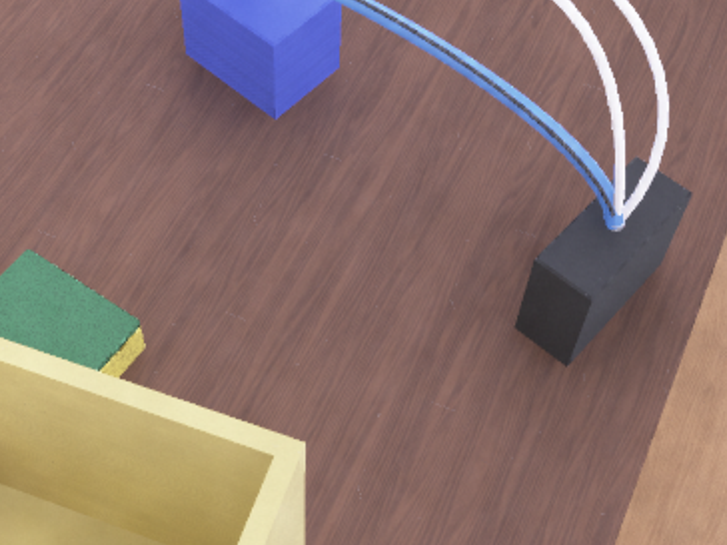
Of the surface at [138, 476] and the surface at [600, 540], the one sitting further away is the surface at [600, 540].
The sponge near [56, 316] lies at roughly 35.9 inches from the camera.
The estimated depth of the surface at [232, 450] from the camera is 26.8 inches.
The surface at [700, 180] lies at roughly 41.6 inches from the camera.
